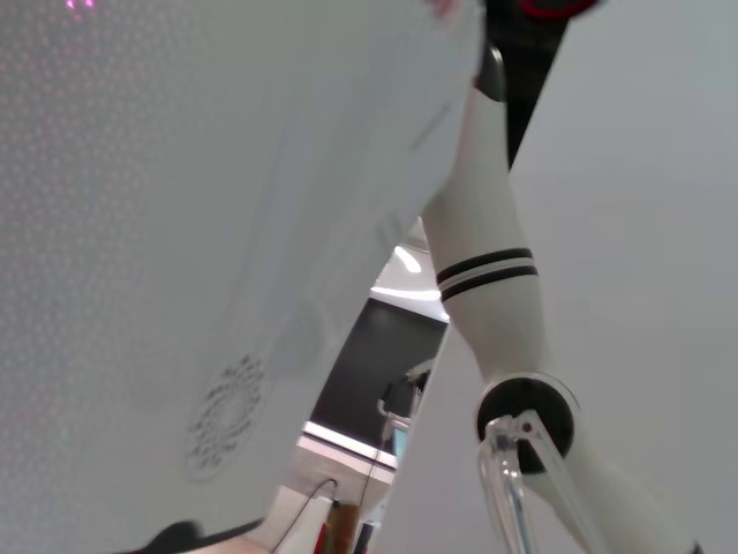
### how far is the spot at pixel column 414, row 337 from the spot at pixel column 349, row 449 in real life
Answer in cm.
roughly 63.2 centimeters

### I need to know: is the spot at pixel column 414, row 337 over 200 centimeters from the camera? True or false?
True

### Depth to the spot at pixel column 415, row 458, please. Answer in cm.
Estimated at 78.5 centimeters.

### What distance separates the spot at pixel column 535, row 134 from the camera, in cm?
Roughly 86.1 centimeters.

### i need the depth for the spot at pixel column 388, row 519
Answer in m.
That's 0.776 meters.

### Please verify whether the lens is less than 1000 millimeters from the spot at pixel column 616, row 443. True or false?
True

